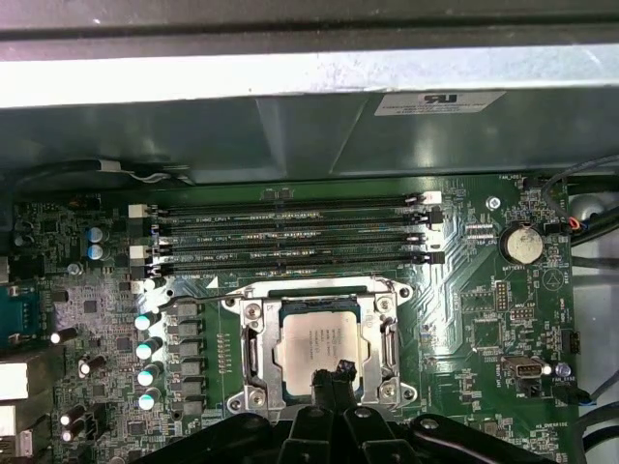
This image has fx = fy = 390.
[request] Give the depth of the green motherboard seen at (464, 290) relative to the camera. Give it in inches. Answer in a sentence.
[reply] The green motherboard seen at (464, 290) lies at roughly 8.4 in from the camera.
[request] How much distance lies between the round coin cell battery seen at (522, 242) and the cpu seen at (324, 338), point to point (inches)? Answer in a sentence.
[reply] The estimated distance from the cpu seen at (324, 338) to the round coin cell battery seen at (522, 242) is 4.7 in.
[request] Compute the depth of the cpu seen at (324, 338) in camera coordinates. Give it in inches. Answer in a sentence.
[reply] The cpu seen at (324, 338) appears at a camera distance of 8.0 in.
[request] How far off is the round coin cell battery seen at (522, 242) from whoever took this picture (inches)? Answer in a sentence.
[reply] The range from the camera to the round coin cell battery seen at (522, 242) is 8.2 in.
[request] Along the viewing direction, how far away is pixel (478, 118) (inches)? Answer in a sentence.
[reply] Pixel (478, 118) sits 4.5 in from the camera.
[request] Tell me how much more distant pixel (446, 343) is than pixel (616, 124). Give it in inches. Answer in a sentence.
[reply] Compared with pixel (616, 124), pixel (446, 343) is farther from the lens by 3.3 in.
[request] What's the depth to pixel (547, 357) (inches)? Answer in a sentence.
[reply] From where the picture was taken, pixel (547, 357) is about 8.4 in away.
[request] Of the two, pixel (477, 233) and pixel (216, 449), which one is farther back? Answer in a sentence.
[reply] Between pixel (477, 233) and pixel (216, 449), the more distant from the lens is pixel (477, 233).
